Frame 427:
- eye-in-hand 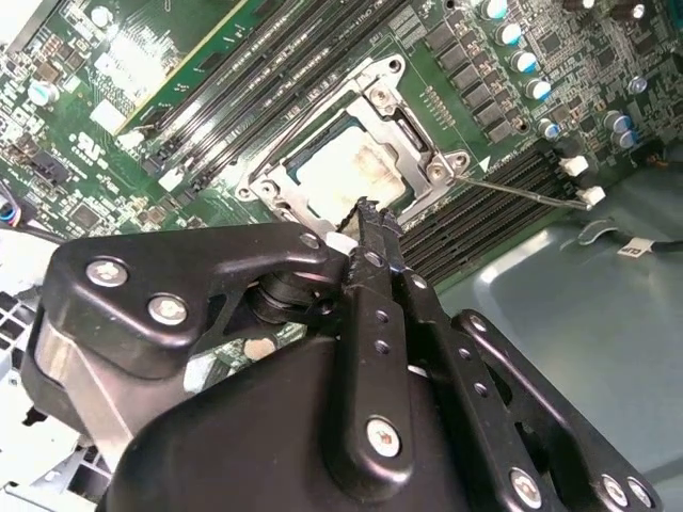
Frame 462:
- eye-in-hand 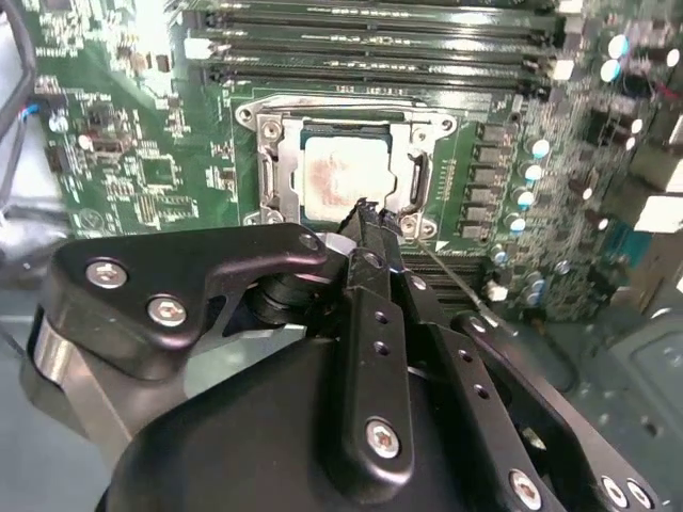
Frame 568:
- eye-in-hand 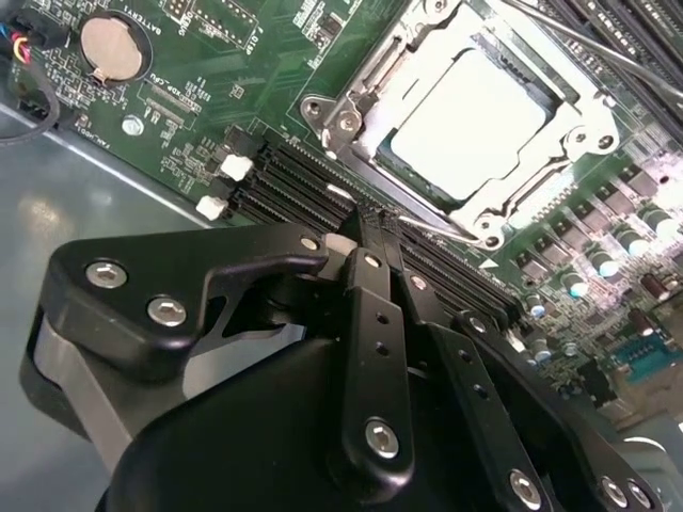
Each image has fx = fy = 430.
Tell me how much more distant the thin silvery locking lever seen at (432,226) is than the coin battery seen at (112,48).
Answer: 1.5 inches more distance.
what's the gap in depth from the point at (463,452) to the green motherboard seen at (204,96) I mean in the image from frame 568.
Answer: Something like 3.2 inches.
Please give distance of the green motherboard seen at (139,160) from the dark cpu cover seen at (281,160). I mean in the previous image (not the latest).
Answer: I get 2.8 inches.
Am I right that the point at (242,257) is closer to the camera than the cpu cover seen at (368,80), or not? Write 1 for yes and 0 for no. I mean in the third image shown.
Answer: 1
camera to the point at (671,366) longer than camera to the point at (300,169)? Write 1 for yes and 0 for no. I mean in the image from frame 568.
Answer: 1
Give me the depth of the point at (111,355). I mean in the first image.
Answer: The point at (111,355) sits about 2.6 inches away.
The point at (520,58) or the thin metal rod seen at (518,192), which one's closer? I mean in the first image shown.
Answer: The point at (520,58).
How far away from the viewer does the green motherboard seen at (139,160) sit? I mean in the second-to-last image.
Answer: Approximately 8.1 inches.
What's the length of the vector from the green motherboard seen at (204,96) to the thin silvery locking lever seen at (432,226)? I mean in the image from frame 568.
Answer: That's roughly 4.0 inches.
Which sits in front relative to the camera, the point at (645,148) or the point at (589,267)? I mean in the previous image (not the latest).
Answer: Pretty sure it's the point at (645,148).
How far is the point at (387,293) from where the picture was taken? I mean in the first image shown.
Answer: It's 4.3 inches away.
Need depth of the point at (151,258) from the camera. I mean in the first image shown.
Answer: Approximately 3.0 inches.
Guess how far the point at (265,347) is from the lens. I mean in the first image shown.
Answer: The camera is 10.3 inches from the point at (265,347).
